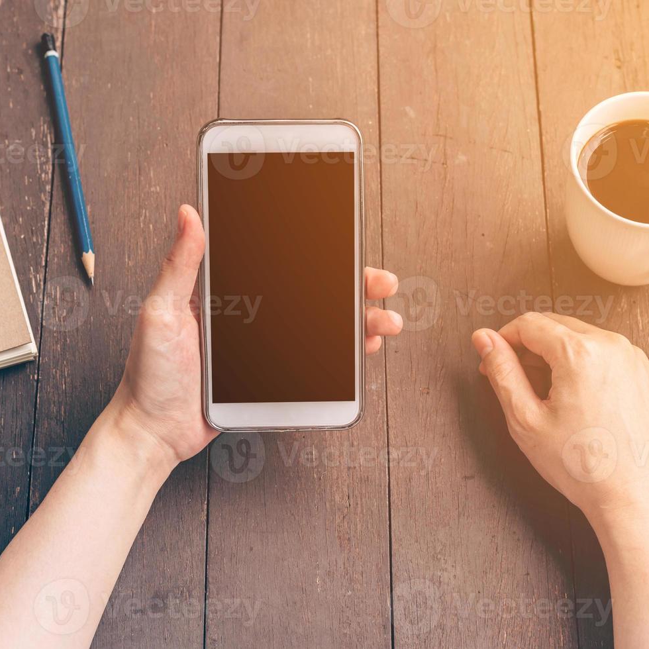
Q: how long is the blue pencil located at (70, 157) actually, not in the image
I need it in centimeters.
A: 14.5 centimeters
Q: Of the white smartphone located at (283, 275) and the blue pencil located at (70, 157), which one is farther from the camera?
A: the blue pencil
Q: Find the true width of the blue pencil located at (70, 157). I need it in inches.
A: 0.3 inches
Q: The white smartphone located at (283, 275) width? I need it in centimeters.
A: 8.0 centimeters
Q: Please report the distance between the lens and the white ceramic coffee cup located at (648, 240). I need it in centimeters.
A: 39.5 centimeters
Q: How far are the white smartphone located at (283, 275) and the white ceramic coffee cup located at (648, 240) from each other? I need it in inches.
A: 6.8 inches
